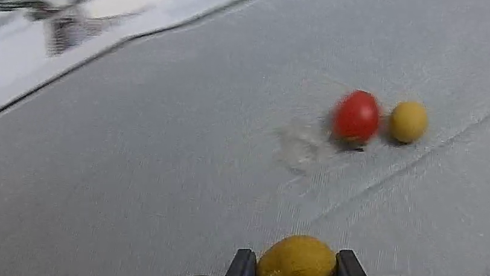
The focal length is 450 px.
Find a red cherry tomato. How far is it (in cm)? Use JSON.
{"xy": [356, 115], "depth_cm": 27.2}
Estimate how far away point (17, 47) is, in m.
0.355
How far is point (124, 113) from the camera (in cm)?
30.0
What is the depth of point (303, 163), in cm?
27.3
